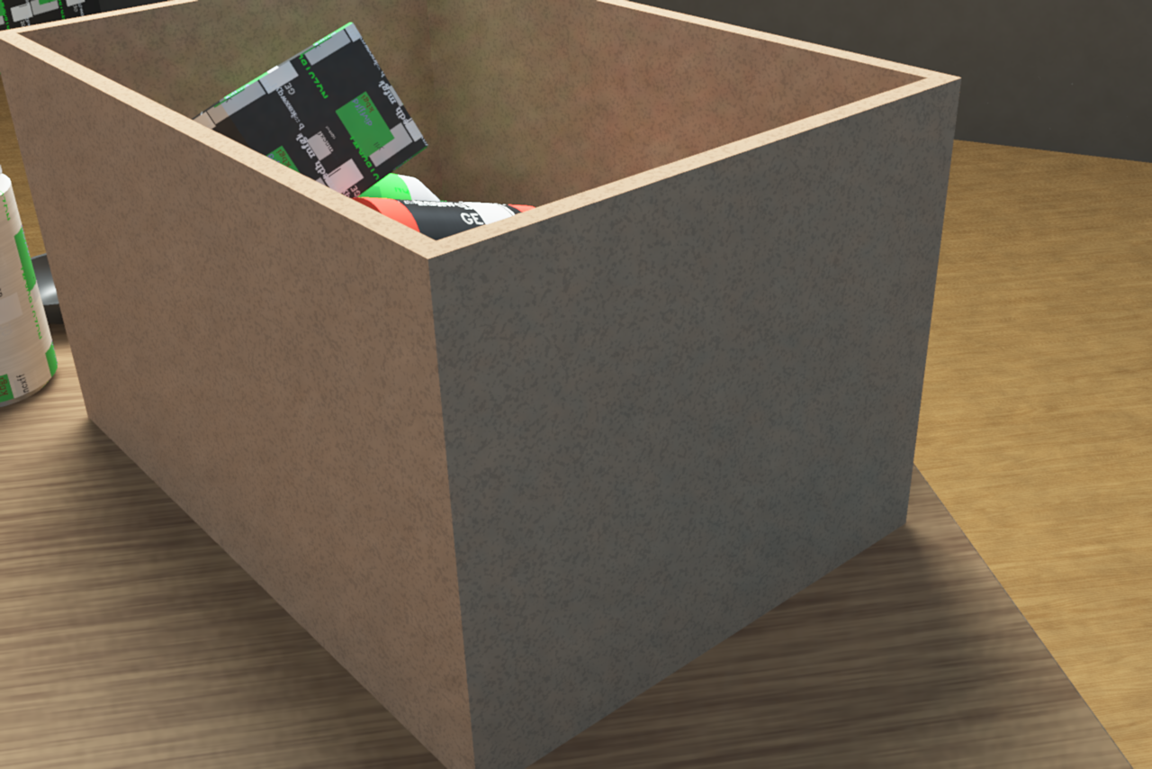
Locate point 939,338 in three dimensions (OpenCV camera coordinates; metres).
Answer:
(0.720, -0.092, 2.491)

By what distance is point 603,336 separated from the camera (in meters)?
0.424

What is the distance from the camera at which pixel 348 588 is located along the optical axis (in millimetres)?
500

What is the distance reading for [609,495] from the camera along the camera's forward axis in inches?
17.98

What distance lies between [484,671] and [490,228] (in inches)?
6.42

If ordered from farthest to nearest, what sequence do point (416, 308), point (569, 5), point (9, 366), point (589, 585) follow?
point (9, 366) → point (569, 5) → point (589, 585) → point (416, 308)

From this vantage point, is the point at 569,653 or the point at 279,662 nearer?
the point at 569,653

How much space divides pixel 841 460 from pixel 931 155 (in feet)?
0.448

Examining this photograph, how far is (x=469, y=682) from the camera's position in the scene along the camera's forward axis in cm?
44.3

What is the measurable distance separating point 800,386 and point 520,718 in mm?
172

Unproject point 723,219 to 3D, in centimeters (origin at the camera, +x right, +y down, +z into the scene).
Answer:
(5.2, -5.8, 44.2)

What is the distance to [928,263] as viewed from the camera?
1.776 feet

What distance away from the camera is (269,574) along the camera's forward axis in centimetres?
57.0

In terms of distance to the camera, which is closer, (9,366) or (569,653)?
(569,653)

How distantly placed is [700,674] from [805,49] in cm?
27.3

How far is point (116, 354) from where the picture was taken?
2.096ft

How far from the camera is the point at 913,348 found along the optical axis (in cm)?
56.0

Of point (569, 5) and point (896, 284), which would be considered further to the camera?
point (569, 5)

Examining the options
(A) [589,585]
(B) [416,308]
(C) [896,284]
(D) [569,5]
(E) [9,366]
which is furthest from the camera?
(E) [9,366]

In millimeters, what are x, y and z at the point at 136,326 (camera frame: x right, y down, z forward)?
(-209, -28, 598)

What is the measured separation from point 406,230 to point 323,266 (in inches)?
1.93

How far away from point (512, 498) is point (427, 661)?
82 mm

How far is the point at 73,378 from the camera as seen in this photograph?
76.7cm
